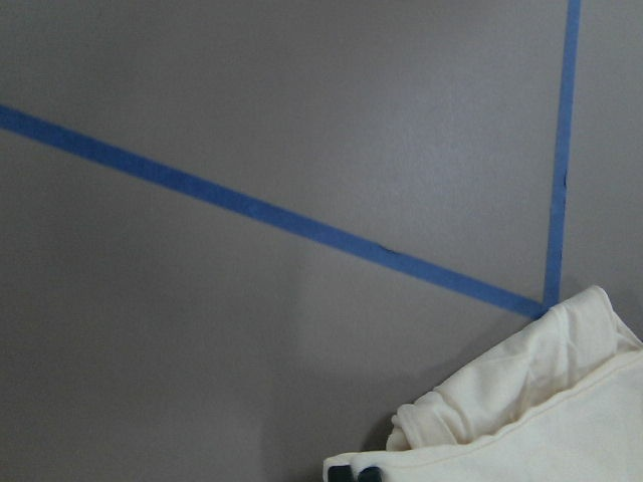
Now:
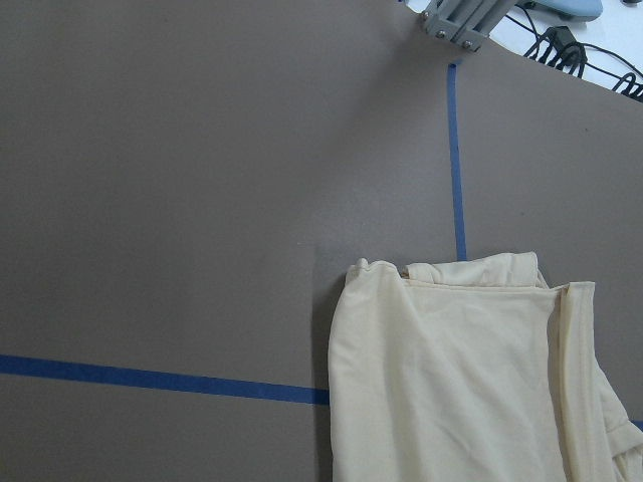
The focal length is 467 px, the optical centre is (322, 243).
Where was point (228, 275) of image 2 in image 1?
[236, 55]
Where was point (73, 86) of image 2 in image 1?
out of view
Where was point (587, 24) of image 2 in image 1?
out of view
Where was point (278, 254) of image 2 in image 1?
[310, 47]
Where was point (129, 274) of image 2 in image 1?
[102, 21]
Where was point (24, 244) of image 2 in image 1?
out of view
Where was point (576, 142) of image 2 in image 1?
out of view
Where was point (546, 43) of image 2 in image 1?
out of view
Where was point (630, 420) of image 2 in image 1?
out of view
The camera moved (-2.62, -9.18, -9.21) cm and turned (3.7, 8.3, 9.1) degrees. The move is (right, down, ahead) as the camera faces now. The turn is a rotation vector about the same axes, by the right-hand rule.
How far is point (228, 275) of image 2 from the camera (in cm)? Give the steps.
Match in image 1: (236, 55)
Lens distortion: small
Without the rotation = (236, 55) rotated by (-3.7, -8.3, -9.1) degrees = (139, 104)
Parallax in y = 104 − 275 = -171 px
Pixels from centre = 104 − 243 = -139 px
Depth = (focal length × move down − pixels from centre × move ahead) ÷ parallax = (467 × (-9.18) − (-139) × (-9.21)) ÷ (-171) = (-4287.06 − 1280.19) ÷ (-171) = -5567.25 ÷ (-171) = 32.6 cm
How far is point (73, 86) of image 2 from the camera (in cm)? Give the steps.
Match in image 1: out of view, so can't triangulate
Depth ≈ 33.6 cm
